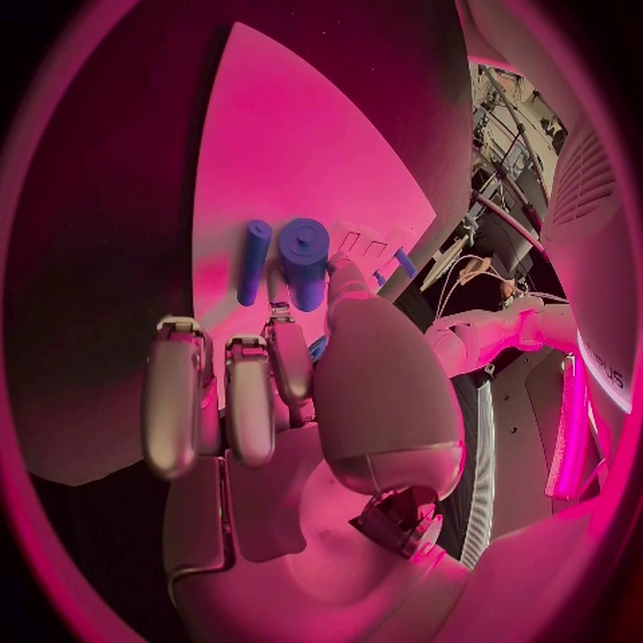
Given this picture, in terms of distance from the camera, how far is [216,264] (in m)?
0.099

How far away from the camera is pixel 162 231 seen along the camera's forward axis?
0.066 m

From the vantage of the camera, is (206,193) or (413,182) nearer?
(206,193)

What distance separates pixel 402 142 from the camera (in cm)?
11.6

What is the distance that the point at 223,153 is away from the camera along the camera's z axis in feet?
0.197

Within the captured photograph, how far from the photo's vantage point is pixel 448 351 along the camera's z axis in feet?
1.059

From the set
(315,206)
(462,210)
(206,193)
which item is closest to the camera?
(206,193)

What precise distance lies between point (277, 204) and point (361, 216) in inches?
3.61

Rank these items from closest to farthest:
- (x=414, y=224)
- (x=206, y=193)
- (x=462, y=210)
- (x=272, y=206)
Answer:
1. (x=206, y=193)
2. (x=272, y=206)
3. (x=414, y=224)
4. (x=462, y=210)

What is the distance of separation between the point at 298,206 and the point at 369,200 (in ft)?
0.252

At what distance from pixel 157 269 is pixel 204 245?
0.100 feet

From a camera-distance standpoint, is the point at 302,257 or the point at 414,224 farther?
the point at 414,224

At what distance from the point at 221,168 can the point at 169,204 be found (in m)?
0.028

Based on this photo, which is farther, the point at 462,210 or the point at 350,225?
the point at 462,210

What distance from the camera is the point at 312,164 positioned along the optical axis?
0.302ft

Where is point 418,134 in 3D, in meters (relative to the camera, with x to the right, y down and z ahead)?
(0.095, -0.139, 0.117)

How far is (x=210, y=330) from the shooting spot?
137 mm

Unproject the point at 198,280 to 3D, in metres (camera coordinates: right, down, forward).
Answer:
(-0.074, -0.020, 0.098)

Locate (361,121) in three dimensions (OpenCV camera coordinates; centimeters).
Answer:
(2.8, -10.1, 8.5)

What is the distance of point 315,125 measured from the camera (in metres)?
0.075

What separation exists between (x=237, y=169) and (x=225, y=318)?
0.098 m

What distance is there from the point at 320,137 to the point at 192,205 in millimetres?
74

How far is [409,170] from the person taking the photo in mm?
148
